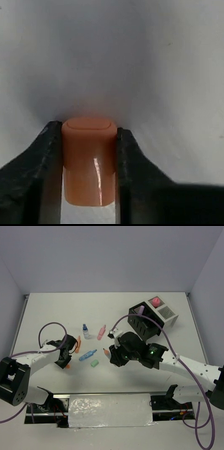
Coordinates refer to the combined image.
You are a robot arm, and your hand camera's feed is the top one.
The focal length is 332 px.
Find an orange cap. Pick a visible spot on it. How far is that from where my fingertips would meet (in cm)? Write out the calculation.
Where the fingertips would meet: pixel (90, 133), depth ~ 14.9 cm
Orange cap: pixel (89, 164), depth ~ 13.3 cm
Forward = object depth - fingertip depth = 13.3 - 14.9 = -1.6 cm
Right of the fingertips ~ 0.0 cm
Down from the fingertips ~ 1.1 cm
Distance = sqrt(forward**2 + right**2 + down**2) = sqrt((-1.6)**2 + 0.0**2 + 1.1**2) = 1.9 cm
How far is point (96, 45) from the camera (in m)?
0.135
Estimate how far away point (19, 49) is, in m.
0.134
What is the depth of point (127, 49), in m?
0.136
